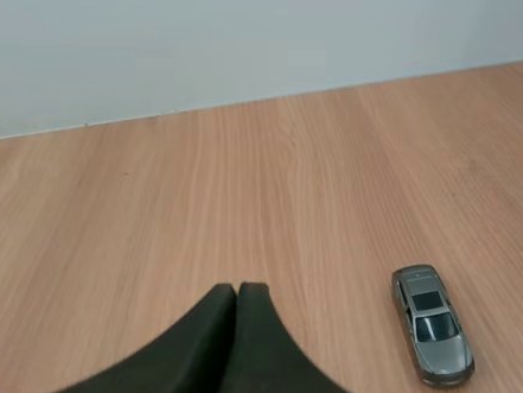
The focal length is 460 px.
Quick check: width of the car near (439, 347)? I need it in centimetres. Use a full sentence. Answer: The physical width of the car near (439, 347) comes out to 2.7 centimetres.
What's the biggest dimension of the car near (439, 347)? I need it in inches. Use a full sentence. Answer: At full length, the car near (439, 347) measures close to 2.5 inches.
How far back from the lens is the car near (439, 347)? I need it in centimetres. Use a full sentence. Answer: The distance between the lens and the car near (439, 347) is 21.9 centimetres.
